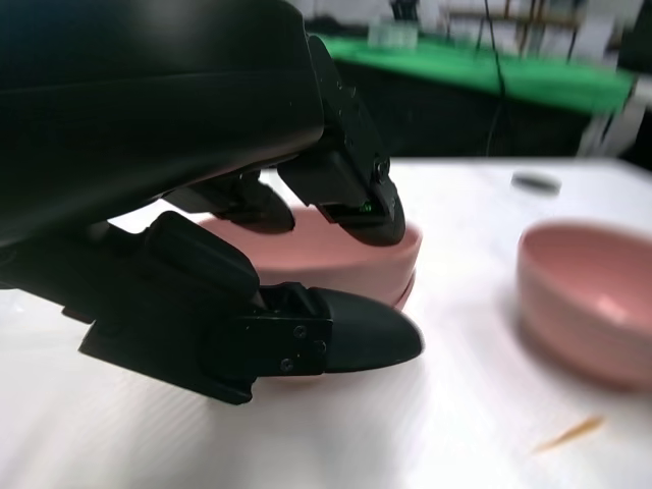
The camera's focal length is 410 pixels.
> In this picture, how far from the camera is the small orange scrap at column 565, row 437? (Unit: millimeters) Digits only.
202
> How long would a straight line from the single pink bowl at column 596, row 295 to the small orange scrap at column 565, row 437 be? (Unit: millimeters) Digits only.
130
> From where the camera sits, does the single pink bowl at column 596, row 295 lie nearer than point column 625, row 223? True or false?
true
> How far into the scene is point column 163, row 465, counting from the camera? (Unit: millimeters) Digits only.
172
> Of point column 539, row 437 and point column 544, row 97, which sits deeper in the scene?
point column 544, row 97
> So how far away from us is point column 561, row 104 in this picture? (Unit: millimeters) Digits only.
907
> how far away is point column 419, row 367 from the camera in this shot
(Unit: millimeters) Digits only.
238
